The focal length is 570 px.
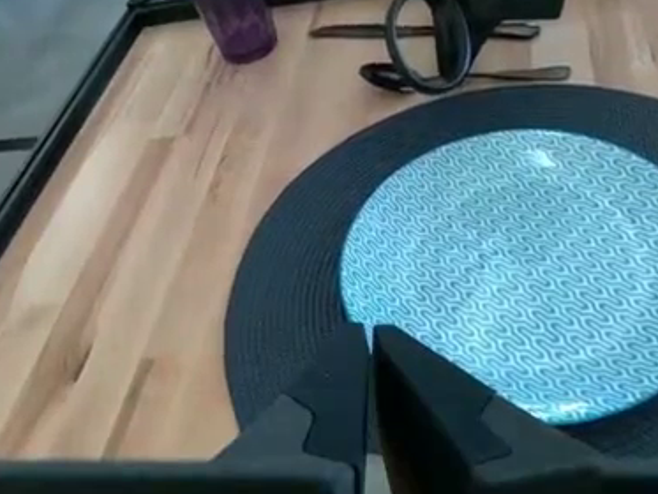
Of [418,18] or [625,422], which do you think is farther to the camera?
[418,18]

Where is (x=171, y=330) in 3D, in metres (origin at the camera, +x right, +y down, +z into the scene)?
(-0.111, 0.059, 0.401)

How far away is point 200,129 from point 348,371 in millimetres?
504

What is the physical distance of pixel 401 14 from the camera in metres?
0.595

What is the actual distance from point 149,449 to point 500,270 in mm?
240

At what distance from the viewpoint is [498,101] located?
1.522 feet

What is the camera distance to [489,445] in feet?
0.202

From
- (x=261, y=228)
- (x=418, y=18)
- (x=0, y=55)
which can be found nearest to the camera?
(x=261, y=228)

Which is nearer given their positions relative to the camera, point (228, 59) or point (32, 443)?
point (32, 443)

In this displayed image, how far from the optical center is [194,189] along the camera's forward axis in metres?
0.494

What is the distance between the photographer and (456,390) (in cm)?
7.6

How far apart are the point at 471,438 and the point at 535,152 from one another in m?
0.364

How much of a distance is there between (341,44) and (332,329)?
342 millimetres

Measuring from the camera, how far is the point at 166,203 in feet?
1.610

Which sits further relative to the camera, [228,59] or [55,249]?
[228,59]

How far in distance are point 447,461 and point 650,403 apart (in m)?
0.272

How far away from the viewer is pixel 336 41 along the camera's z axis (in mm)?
593

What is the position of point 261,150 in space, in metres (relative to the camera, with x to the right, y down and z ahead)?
(-0.060, -0.085, 0.506)

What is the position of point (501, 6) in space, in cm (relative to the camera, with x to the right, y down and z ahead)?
(11.5, -16.0, 38.1)

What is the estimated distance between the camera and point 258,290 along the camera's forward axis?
0.399m

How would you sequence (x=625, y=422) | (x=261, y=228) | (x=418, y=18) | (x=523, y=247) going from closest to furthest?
(x=625, y=422) → (x=523, y=247) → (x=261, y=228) → (x=418, y=18)

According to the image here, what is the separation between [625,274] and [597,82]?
0.680ft

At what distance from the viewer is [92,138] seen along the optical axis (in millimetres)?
585
